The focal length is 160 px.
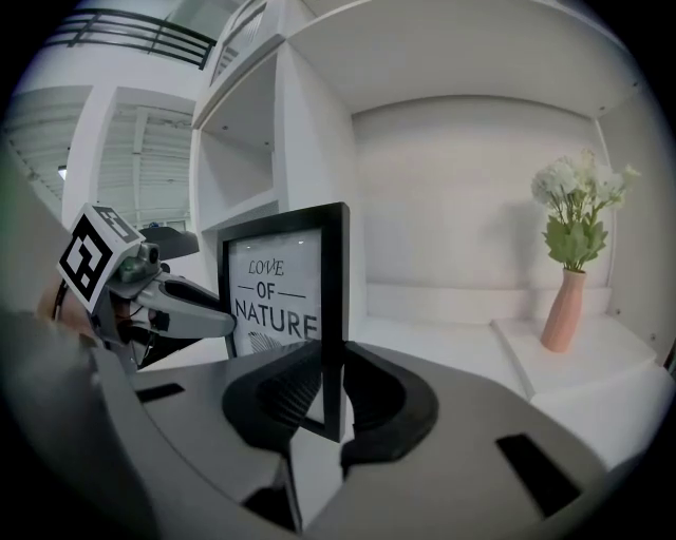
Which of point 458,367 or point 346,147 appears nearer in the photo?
point 458,367

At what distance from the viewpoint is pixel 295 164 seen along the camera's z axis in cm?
14.8

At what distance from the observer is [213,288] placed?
0.30 meters

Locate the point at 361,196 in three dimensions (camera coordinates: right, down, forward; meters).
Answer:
(0.057, -0.158, 0.344)

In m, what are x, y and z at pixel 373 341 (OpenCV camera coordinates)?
(0.069, 0.143, 0.283)

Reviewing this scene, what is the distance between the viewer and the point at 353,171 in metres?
0.30

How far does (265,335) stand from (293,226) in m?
0.10

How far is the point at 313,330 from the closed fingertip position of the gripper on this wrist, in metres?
0.01

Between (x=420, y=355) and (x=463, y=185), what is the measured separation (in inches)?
13.06

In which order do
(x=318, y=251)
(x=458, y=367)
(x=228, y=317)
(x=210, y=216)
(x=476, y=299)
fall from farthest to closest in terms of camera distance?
(x=210, y=216) > (x=476, y=299) > (x=458, y=367) > (x=228, y=317) > (x=318, y=251)

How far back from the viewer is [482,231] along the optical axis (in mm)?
250

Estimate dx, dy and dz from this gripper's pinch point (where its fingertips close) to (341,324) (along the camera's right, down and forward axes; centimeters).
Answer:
(1.0, -1.4, -0.2)

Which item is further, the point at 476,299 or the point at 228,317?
the point at 476,299

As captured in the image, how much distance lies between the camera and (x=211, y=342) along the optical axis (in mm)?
287

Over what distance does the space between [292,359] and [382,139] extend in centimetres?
42.5

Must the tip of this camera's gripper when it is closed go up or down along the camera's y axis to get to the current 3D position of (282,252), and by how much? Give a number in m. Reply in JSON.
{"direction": "up", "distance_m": 0.064}

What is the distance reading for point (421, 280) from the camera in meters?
0.33

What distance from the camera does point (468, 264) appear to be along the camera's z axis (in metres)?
0.28

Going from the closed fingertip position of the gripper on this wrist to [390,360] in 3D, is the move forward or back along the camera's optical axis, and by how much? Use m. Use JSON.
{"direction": "back", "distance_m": 0.028}

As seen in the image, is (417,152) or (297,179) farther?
(417,152)

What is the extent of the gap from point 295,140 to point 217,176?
28.1cm

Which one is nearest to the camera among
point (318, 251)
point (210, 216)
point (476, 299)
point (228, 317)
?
point (318, 251)

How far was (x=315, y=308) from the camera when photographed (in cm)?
11.2

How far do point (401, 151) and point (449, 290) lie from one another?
1.033 ft

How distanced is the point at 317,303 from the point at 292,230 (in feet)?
0.18

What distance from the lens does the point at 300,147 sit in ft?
0.50

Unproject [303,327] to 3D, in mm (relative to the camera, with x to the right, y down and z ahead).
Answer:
(-25, 47, 115)
